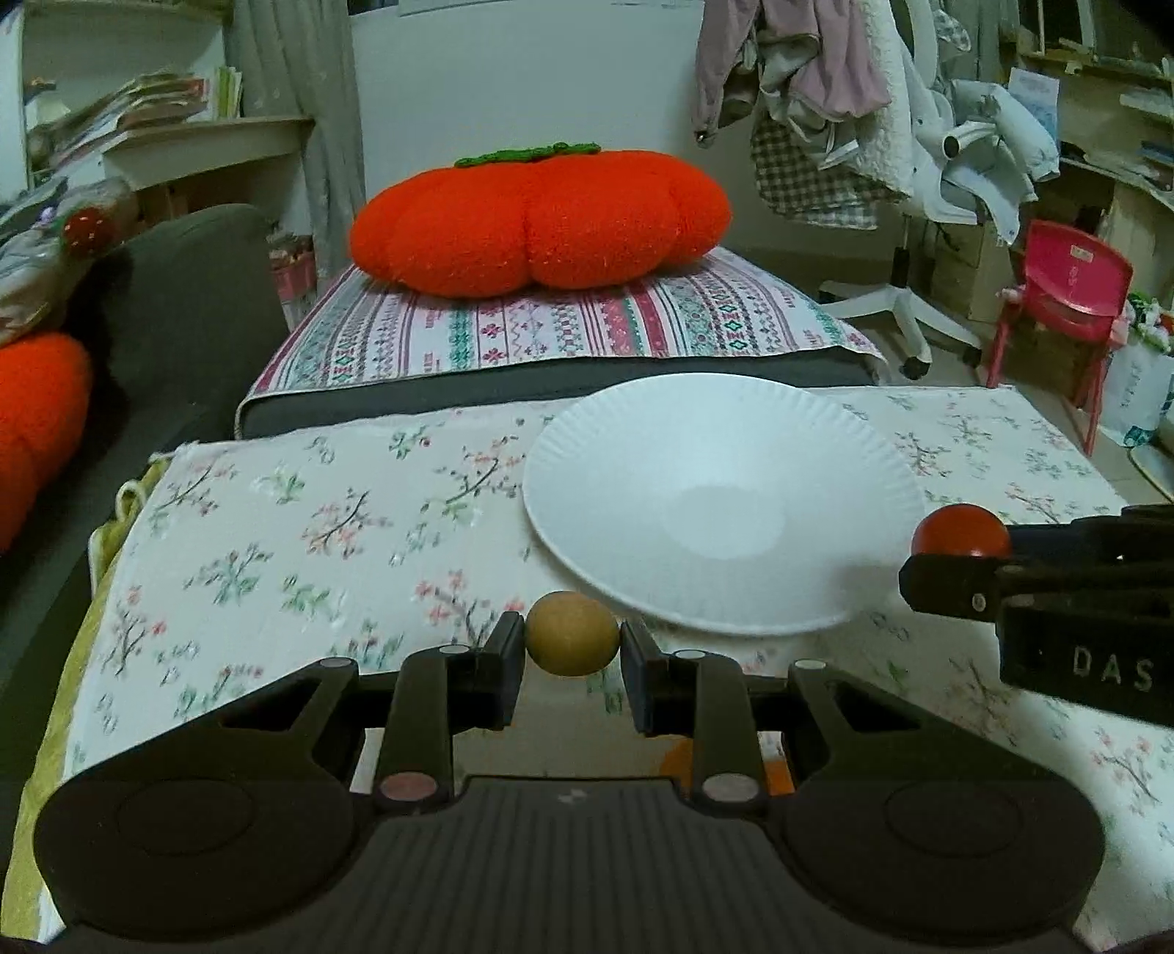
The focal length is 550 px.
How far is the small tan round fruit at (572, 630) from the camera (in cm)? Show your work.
Actual size ≈ 2.3 cm
Edges: (572, 592), (572, 676)
Size in the image = 676 - 592 = 84 px
Distance from the camera = focal length × actual size / size in the image = 550 × 2.3 / 84 = 15.1 cm
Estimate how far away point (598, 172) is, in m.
0.380
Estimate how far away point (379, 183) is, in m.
1.551
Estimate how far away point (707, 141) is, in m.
0.976
